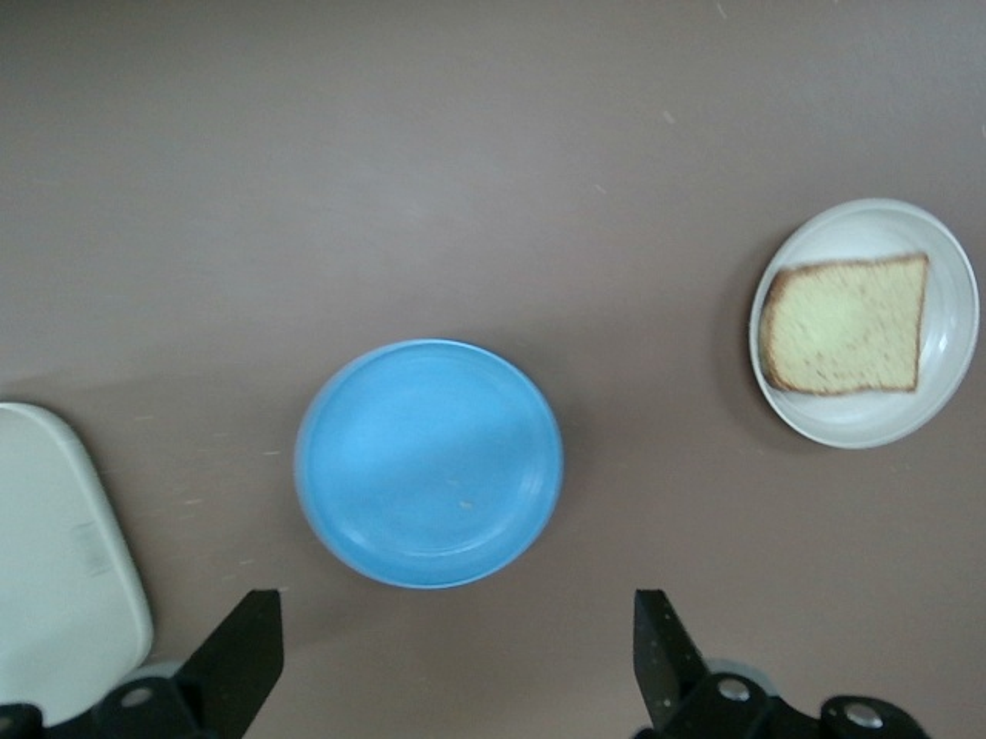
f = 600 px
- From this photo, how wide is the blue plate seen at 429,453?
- approx. 20.3 cm
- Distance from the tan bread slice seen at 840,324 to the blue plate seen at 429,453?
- approx. 34.7 cm
